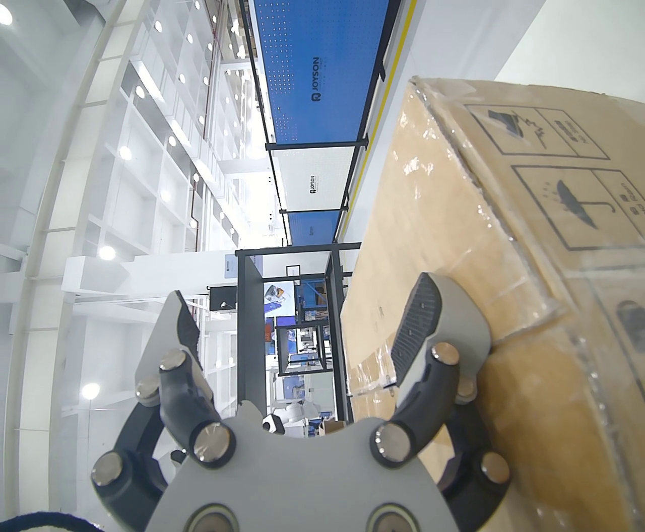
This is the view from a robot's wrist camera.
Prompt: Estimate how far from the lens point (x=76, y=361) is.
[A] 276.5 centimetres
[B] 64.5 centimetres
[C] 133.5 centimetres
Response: A

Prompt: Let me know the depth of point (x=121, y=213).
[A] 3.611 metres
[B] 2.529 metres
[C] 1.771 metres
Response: A

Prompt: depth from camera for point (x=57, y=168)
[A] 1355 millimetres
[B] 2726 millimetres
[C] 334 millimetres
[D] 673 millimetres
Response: B

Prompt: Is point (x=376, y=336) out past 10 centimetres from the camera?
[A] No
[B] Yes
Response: B

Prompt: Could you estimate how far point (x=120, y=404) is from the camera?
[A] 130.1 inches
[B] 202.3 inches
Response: A

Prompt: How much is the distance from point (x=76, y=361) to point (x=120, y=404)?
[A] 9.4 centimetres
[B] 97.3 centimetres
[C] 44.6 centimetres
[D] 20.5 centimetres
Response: B

